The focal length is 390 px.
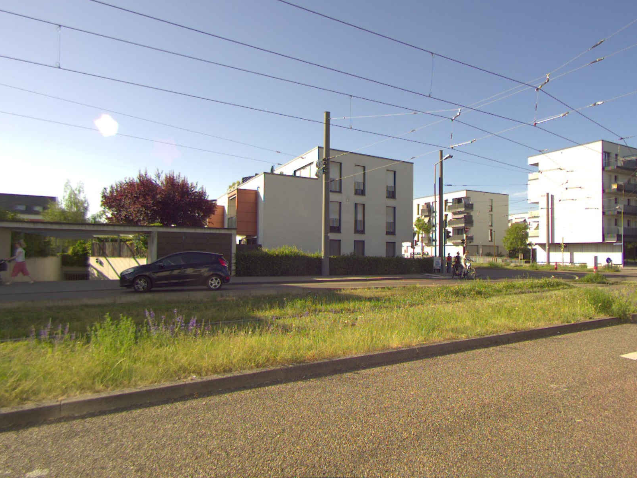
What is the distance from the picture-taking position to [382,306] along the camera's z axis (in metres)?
10.2

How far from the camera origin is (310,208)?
2882cm

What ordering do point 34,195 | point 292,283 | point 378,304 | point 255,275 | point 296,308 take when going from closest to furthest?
point 296,308, point 378,304, point 292,283, point 255,275, point 34,195

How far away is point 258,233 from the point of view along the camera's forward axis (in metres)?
27.5

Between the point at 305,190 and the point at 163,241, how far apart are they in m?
11.3

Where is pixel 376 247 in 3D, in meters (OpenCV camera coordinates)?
(4.71, 0.71, 31.83)

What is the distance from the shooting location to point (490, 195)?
7737 centimetres

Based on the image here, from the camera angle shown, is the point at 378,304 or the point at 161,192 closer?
the point at 378,304

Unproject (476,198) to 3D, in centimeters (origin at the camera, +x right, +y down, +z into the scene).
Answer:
(3089, -762, 7563)

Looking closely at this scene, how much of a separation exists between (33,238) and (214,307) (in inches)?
878

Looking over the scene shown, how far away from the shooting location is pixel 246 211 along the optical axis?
1092 inches

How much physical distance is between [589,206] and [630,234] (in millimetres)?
6452

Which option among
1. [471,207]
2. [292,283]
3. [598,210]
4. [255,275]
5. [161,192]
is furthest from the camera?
[471,207]

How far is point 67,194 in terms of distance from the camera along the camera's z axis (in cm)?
5204

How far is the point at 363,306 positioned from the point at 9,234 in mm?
23635

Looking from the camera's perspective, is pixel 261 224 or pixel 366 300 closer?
pixel 366 300

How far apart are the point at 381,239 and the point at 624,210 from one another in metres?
40.8

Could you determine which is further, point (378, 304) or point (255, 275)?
point (255, 275)

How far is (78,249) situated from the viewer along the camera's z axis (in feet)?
122

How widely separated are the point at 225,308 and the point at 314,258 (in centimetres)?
1522

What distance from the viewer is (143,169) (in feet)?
91.1

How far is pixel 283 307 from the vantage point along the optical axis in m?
9.82

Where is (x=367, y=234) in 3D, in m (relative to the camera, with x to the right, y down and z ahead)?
(3.92, -0.39, 31.41)
